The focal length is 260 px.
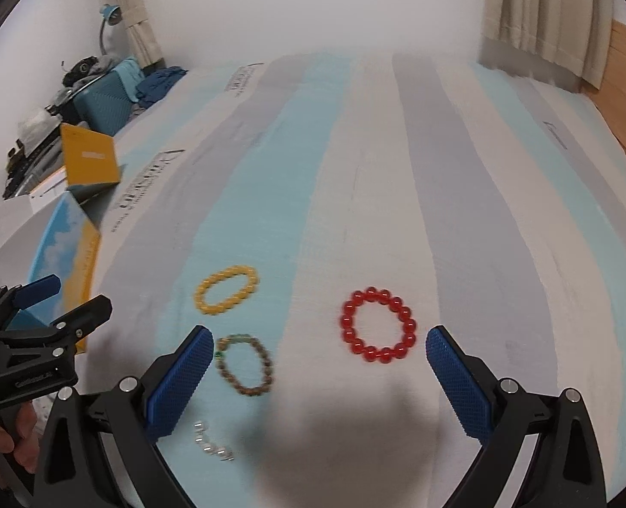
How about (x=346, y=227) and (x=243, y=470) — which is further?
(x=346, y=227)

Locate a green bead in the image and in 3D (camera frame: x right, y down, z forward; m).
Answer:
(243, 365), at (-0.066, 0.104, 0.226)

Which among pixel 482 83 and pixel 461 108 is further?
pixel 482 83

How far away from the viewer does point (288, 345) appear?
0.768ft

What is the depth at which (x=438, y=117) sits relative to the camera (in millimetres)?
491

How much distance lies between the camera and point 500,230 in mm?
285

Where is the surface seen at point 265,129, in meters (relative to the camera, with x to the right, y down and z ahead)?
(-0.103, -0.267, 0.516)

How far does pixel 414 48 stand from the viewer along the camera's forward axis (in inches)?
29.37

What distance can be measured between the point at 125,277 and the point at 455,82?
37.43 inches

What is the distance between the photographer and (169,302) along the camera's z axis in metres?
0.274

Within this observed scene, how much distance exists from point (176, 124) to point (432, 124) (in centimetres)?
68.8

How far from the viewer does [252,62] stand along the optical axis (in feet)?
2.717

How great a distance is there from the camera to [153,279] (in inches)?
11.61

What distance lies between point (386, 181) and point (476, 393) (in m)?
0.343

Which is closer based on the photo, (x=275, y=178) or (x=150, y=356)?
(x=150, y=356)

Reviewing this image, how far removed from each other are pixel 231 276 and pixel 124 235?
0.781ft

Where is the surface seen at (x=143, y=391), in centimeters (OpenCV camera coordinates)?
(-5.3, 4.2, 6.1)

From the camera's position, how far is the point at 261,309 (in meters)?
0.259
